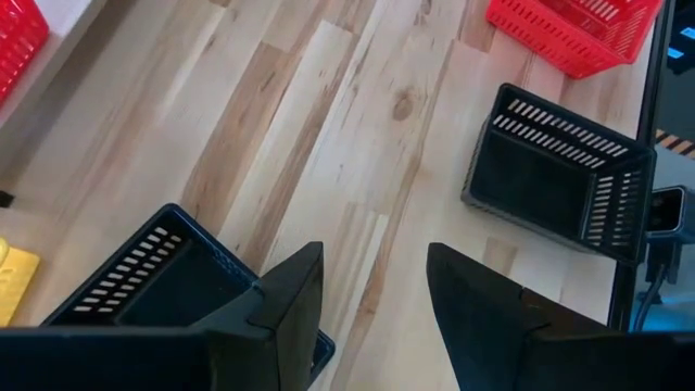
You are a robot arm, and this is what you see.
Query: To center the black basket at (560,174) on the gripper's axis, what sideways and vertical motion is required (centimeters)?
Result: right: 20.5 centimeters / down: 4.3 centimeters
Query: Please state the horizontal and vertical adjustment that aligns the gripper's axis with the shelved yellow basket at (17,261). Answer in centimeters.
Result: left: 24.5 centimeters / down: 7.0 centimeters
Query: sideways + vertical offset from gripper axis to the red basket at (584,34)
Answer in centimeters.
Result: right: 21.0 centimeters / up: 8.9 centimeters
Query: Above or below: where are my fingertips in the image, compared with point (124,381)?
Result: above
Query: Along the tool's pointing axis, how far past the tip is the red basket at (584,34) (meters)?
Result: roughly 0.266 meters
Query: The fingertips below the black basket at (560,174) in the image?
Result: yes
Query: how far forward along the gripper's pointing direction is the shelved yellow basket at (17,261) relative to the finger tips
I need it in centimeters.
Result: roughly 11.9 centimeters
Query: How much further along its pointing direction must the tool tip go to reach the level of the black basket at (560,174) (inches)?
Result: roughly 9.9 inches
